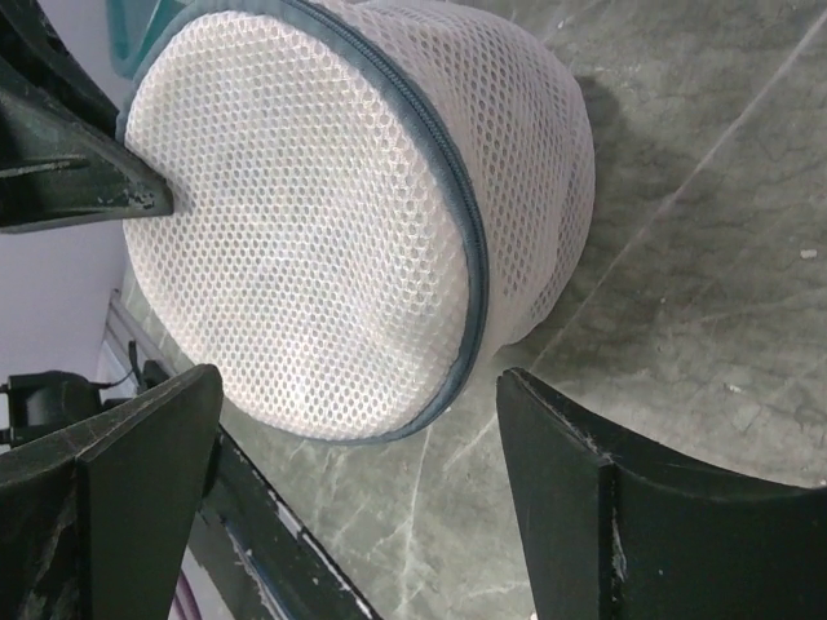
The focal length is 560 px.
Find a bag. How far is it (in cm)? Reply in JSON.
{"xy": [361, 134], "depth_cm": 15.3}
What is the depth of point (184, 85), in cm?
18.2
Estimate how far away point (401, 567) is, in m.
0.313
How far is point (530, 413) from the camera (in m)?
0.115
